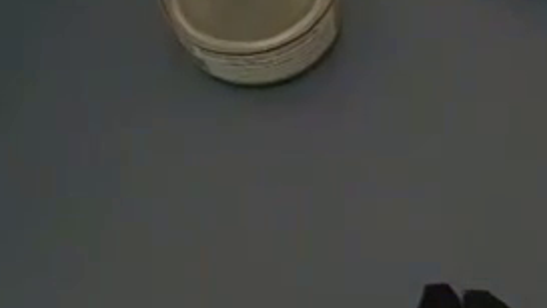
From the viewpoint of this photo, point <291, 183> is 0.315m away.
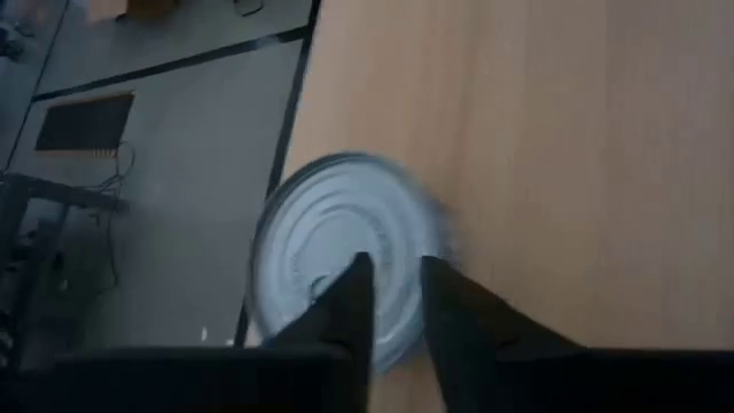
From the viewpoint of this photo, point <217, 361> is 0.035m away.
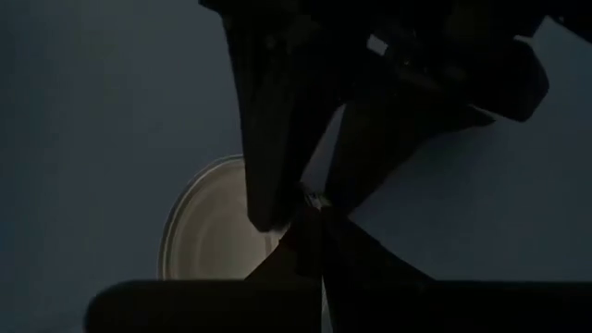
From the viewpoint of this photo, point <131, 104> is 0.207m away.
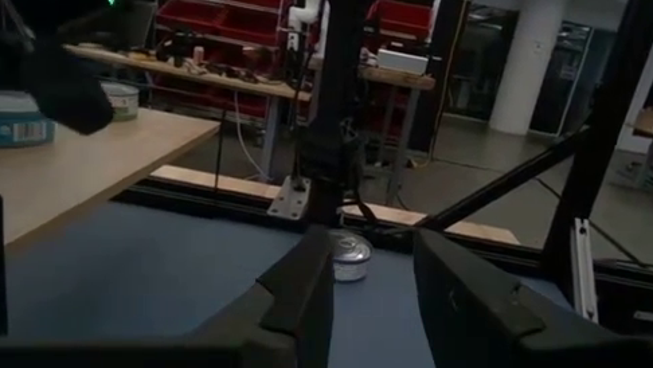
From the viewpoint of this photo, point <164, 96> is 3.404m away.
